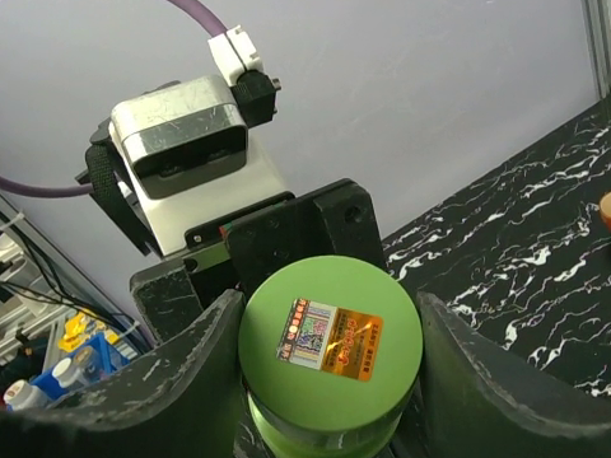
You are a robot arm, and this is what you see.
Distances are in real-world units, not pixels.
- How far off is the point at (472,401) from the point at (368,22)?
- 78.2 cm or so.
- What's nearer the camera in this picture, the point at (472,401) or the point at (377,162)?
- The closer one is the point at (472,401).
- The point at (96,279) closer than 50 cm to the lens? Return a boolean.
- False
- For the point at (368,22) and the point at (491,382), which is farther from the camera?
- The point at (368,22), it's more distant.
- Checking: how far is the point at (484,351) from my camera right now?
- It's roughly 9.2 cm from the lens.
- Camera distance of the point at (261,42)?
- Approximately 74.7 cm.
